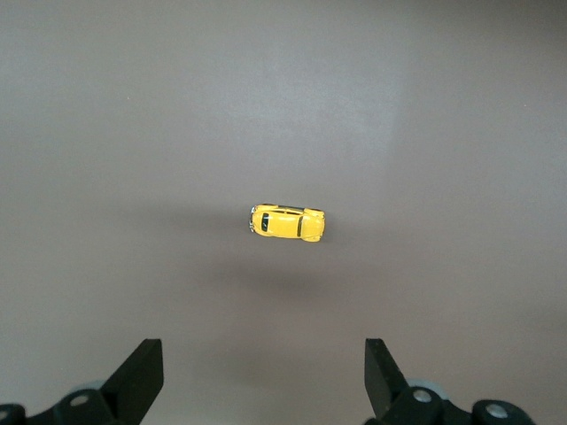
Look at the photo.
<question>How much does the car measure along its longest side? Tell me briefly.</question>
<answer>My estimate is 11 cm.</answer>
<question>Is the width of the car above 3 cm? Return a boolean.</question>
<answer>True</answer>
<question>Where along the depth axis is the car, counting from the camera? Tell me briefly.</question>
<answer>48 cm from the camera.</answer>
